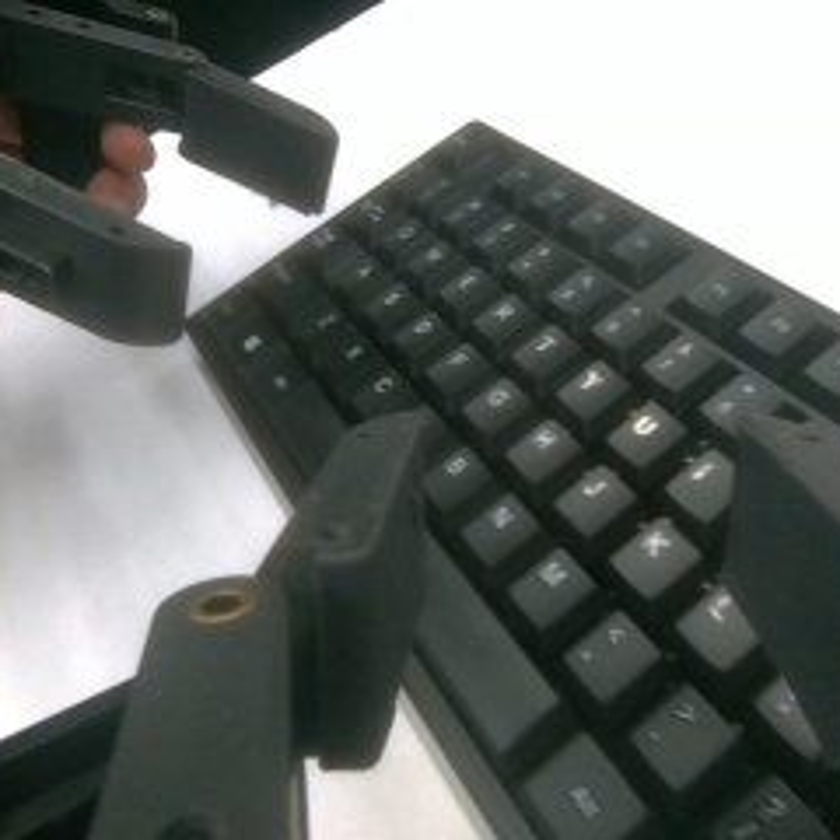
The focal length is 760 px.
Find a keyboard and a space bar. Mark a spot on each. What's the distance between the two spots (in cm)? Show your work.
Keyboard: at (498, 302), depth ≈ 20.8 cm
Space bar: at (502, 698), depth ≈ 14.3 cm
Offset across the image ≈ 8.4 cm
Depth offset = 20.8 - 14.3 = 6.5 cm
Distance = √(offset across the image² + depth offset²) = √(8.4² + 6.5²) = 10.6 cm
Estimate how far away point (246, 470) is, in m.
0.224
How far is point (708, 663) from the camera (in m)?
0.135
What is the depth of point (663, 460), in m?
0.164
